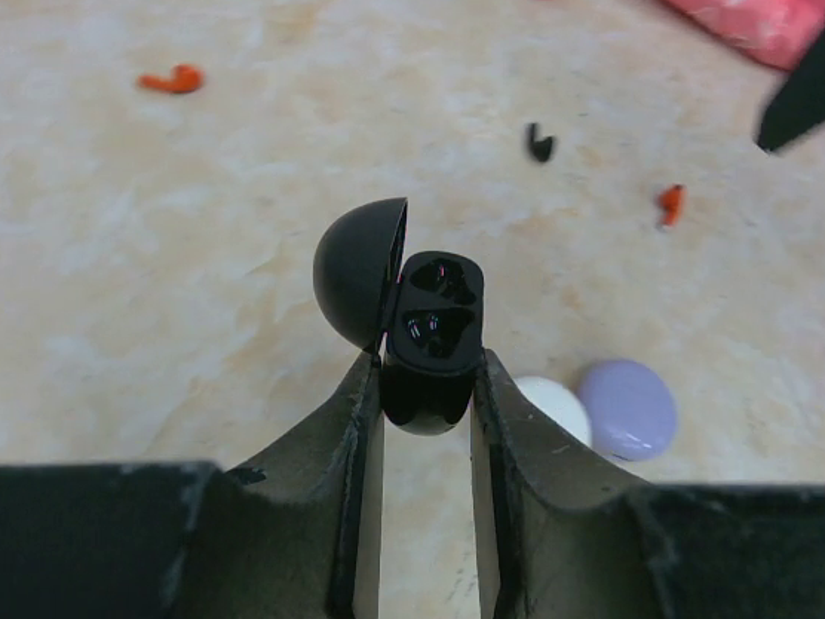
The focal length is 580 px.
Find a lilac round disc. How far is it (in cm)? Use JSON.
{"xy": [629, 404], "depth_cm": 27.1}
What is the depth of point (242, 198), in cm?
29.4
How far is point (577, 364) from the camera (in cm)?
29.8
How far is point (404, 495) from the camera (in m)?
0.244
